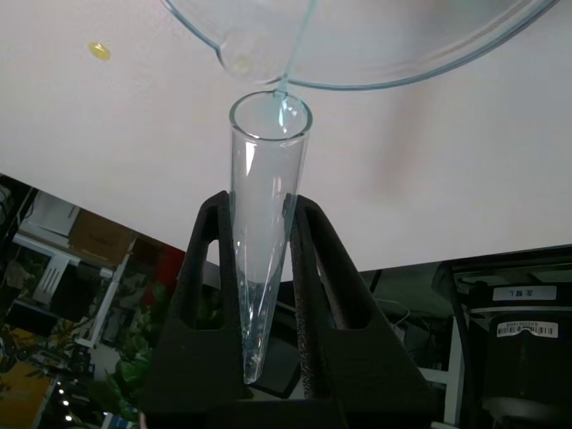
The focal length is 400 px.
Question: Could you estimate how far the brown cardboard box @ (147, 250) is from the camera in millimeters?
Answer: about 3158 mm

